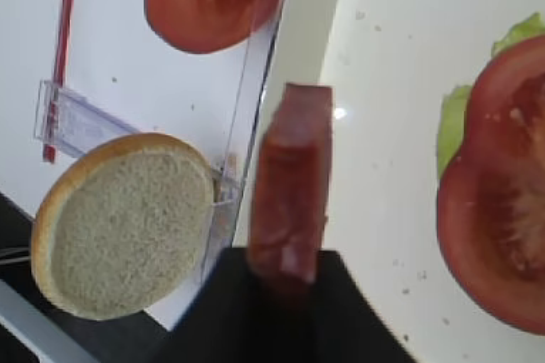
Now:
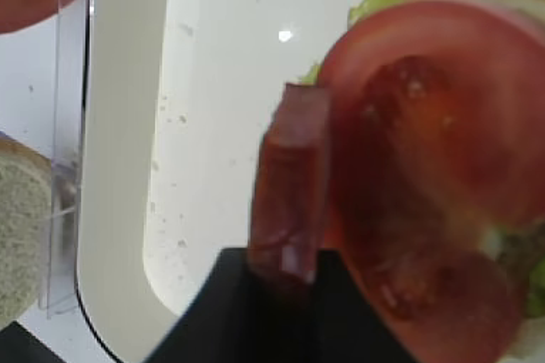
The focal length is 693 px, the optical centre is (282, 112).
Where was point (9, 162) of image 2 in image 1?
[185, 158]
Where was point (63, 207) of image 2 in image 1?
[215, 202]
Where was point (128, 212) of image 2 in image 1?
hidden
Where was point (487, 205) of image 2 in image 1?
out of view
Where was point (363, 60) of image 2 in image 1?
[513, 75]
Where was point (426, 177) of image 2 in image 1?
out of view
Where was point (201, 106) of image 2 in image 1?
[350, 120]
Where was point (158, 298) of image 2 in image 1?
hidden
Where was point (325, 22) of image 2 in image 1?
[467, 55]
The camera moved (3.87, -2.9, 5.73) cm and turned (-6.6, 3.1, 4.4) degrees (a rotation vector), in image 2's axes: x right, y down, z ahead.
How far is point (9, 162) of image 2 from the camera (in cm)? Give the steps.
In image 1: (185, 158)
Lens distortion: small
Without the rotation = (185, 158) rotated by (6.6, -3.1, -4.4) degrees = (147, 87)
Shift in x = 147 - 9 = 138 px
Pixels from centre = 147 - 282 = -135 px
Depth = (focal length * move right - pixels from centre * move ahead) / shift = (693 * 3.87 - (-135) * 5.73) / 138 = (2681.91 - (-773.55)) / 138 = 3455.46 / 138 = 25.0 cm
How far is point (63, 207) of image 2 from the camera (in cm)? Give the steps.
In image 1: (215, 202)
Lens distortion: small
Without the rotation = (215, 202) rotated by (6.6, -3.1, -4.4) degrees = (182, 128)
Shift in x = 182 - 63 = 119 px
Pixels from centre = 182 - 282 = -100 px
Depth = (focal length * move right - pixels from centre * move ahead) / shift = (693 * 3.87 - (-100) * 5.73) / 119 = (2681.91 - (-573)) / 119 = 3254.91 / 119 = 27.4 cm
